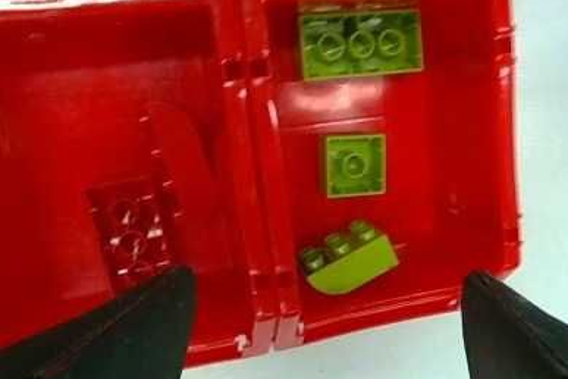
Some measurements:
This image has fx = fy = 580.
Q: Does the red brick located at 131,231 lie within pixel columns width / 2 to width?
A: No
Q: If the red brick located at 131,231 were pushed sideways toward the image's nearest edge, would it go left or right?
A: Left
